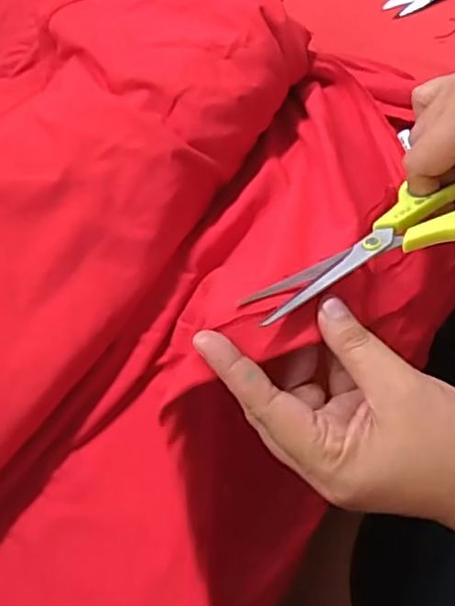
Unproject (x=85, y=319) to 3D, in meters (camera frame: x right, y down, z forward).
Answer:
(-0.086, 0.006, 0.409)

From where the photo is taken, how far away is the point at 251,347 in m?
0.326

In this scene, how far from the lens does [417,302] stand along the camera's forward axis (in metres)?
0.404

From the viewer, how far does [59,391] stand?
41.1 cm

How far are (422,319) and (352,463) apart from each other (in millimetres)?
150

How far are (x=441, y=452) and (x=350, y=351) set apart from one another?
0.062 metres

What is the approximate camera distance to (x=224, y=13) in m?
0.413

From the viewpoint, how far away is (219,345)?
0.320 m

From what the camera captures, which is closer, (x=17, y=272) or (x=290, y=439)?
(x=290, y=439)

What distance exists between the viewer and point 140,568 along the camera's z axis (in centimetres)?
40.6

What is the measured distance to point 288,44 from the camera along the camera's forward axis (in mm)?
421

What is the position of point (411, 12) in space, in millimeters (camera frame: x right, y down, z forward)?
(160, -252, 488)

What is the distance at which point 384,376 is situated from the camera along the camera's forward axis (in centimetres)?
30.3

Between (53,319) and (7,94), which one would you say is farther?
(7,94)

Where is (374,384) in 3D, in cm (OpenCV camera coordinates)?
(7.2, 3.8, 30.3)

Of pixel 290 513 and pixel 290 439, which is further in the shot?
pixel 290 513

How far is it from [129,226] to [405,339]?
7.72 inches

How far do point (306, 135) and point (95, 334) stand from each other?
0.665 feet

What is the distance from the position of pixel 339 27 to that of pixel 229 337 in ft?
1.047

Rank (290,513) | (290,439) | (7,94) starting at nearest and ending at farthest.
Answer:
1. (290,439)
2. (290,513)
3. (7,94)

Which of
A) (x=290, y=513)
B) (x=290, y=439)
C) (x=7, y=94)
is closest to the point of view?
(x=290, y=439)

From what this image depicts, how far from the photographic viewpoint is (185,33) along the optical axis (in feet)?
1.357

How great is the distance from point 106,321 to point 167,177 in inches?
3.91
